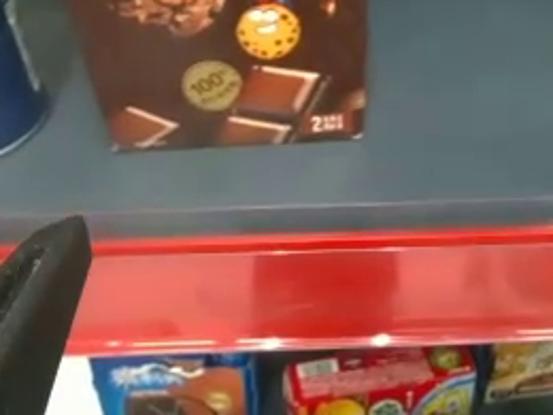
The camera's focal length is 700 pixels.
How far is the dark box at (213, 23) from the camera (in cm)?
20.1
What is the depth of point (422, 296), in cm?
22.1
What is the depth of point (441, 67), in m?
0.279
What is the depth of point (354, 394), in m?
0.537
